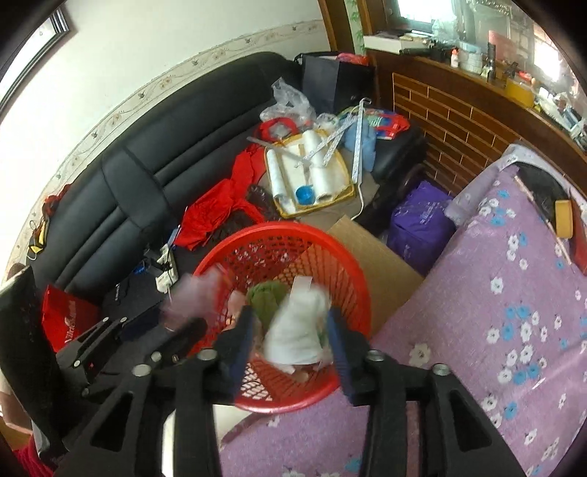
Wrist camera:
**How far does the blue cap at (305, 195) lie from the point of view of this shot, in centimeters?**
66 centimeters

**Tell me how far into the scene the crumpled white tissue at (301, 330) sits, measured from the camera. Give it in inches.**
9 inches

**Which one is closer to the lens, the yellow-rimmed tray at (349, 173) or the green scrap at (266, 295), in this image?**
The green scrap

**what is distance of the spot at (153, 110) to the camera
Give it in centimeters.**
71 centimeters

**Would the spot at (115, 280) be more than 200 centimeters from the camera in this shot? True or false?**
False

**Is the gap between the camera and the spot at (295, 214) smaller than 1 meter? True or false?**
True

